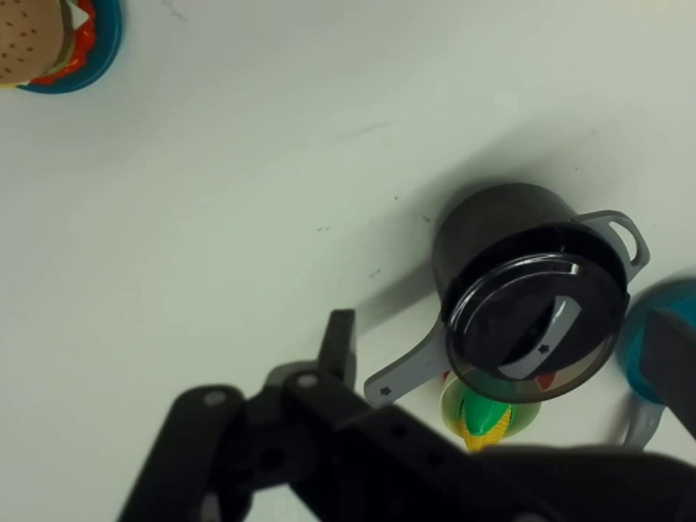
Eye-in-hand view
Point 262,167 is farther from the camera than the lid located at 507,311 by 0.06 meters.
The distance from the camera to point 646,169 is 0.37 meters.
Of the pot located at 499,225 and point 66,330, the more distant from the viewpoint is point 66,330.
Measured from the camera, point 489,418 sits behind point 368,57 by 0.06 meters.
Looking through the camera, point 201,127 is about 0.35 meters away.
